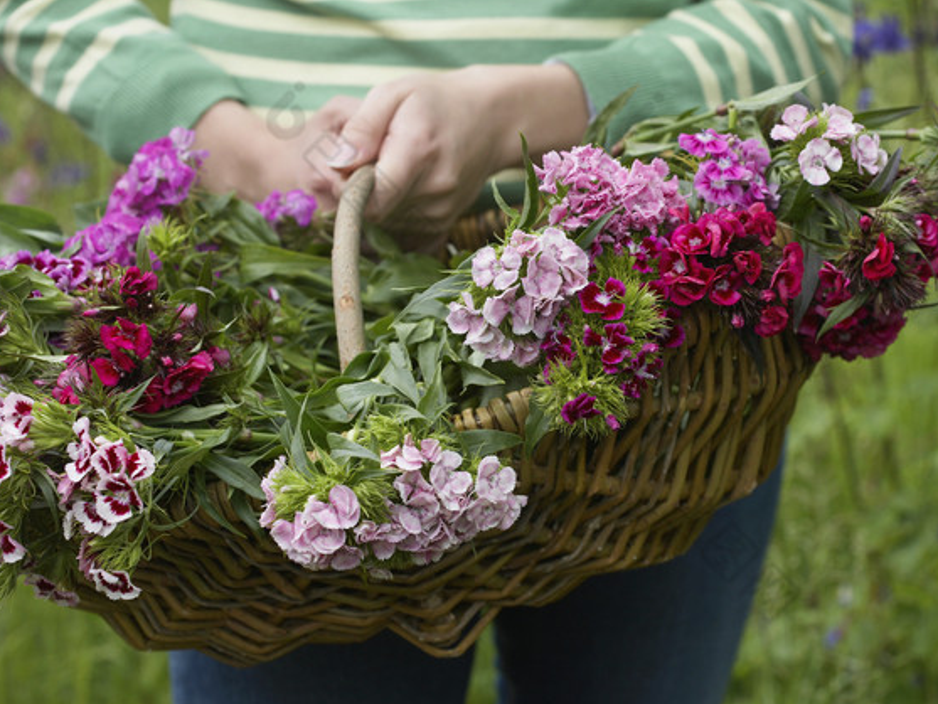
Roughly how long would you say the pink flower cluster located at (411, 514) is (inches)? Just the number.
5.4

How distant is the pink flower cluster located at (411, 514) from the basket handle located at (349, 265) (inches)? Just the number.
7.3

